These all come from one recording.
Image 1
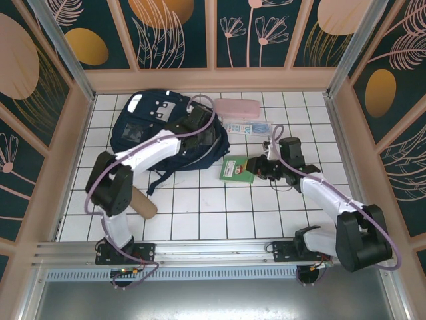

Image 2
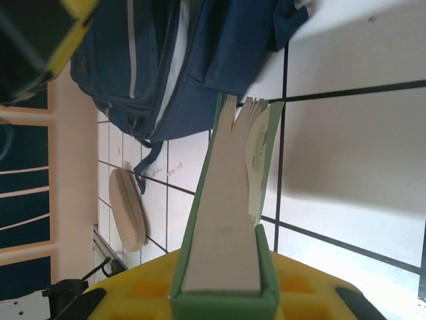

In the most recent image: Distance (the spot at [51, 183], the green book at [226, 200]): 740 millimetres
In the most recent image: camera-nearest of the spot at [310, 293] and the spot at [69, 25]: The spot at [310, 293]
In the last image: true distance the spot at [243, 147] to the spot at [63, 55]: 139 millimetres
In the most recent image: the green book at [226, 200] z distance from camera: 76 millimetres
